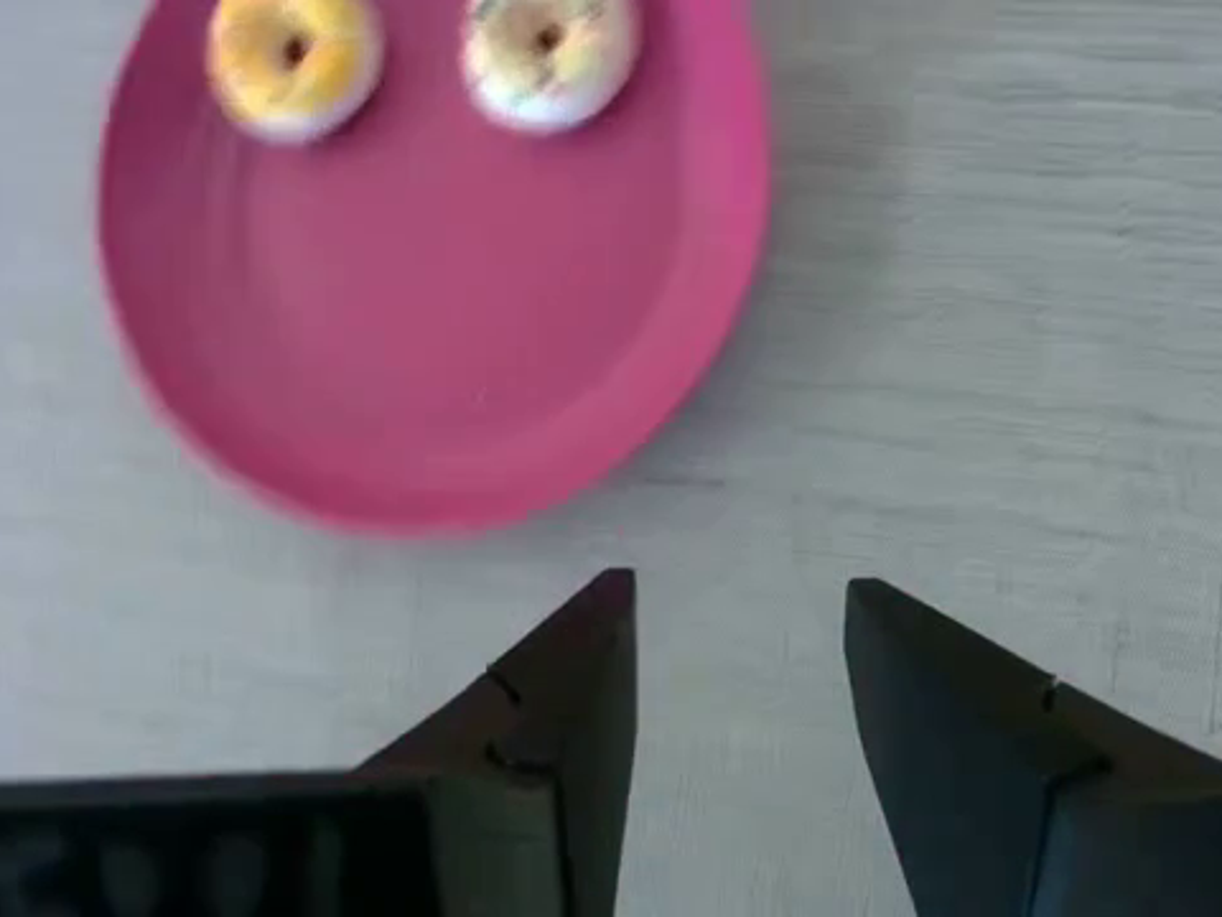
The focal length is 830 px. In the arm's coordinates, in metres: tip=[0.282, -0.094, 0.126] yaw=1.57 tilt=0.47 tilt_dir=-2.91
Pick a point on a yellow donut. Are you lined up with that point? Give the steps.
Yellow donut: pixel (294, 62)
Where the gripper would land: (768, 586)
Gap right in the picture ~ -0.139 m
Gap up in the picture ~ 0.158 m
Picture right, in the arm's axes = (cos(yaw), sin(yaw)) = (cos(1.57), sin(1.57)) = (0.001, 1.000)
Picture up, in the arm's axes = (-sin(yaw), cos(yaw)) = (-1.000, 0.001)
Move = gap right * picture right + gap up * picture up = -0.139 * (0.001, 1.000) + 0.158 * (-1.000, 0.001) = (-0.158, -0.139) m
Goal = tip + move = (0.282, -0.094) + (-0.158, -0.139) = (0.124, -0.233) m
Length of the move = sqrt((-0.158)**2 + (-0.139)**2) = 0.210 m
Lined up (within 0.02 m)? 0.210 >= 0.02, so no
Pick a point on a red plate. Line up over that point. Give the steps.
Red plate: pixel (441, 304)
Where the gripper would land: (768, 586)
Gap right in the picture ~ -0.097 m
Gap up in the picture ~ 0.085 m
Picture right, in the arm's axes = (cos(yaw), sin(yaw)) = (cos(1.57), sin(1.57)) = (0.001, 1.000)
Picture up, in the arm's axes = (-sin(yaw), cos(yaw)) = (-1.000, 0.001)
Move = gap right * picture right + gap up * picture up = -0.097 * (0.001, 1.000) + 0.085 * (-1.000, 0.001) = (-0.085, -0.097) m
Goal = tip + move = (0.282, -0.094) + (-0.085, -0.097) = (0.197, -0.191) m
Length of the move = sqrt((-0.085)**2 + (-0.097)**2) = 0.129 m
Lined up before moving (within 0.02 m)? 0.129 >= 0.02, so no
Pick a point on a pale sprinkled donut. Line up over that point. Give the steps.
Pale sprinkled donut: pixel (543, 52)
Where the gripper would land: (768, 586)
Gap right in the picture ~ -0.061 m
Gap up in the picture ~ 0.153 m
Picture right, in the arm's axes = (cos(yaw), sin(yaw)) = (cos(1.57), sin(1.57)) = (0.001, 1.000)
Picture up, in the arm's axes = (-sin(yaw), cos(yaw)) = (-1.000, 0.001)
Move = gap right * picture right + gap up * picture up = -0.061 * (0.001, 1.000) + 0.153 * (-1.000, 0.001) = (-0.153, -0.061) m
Goal = tip + move = (0.282, -0.094) + (-0.153, -0.061) = (0.129, -0.155) m
Length of the move = sqrt((-0.153)**2 + (-0.061)**2) = 0.165 m
Lined up before moving (within 0.02 m)? 0.165 >= 0.02, so no
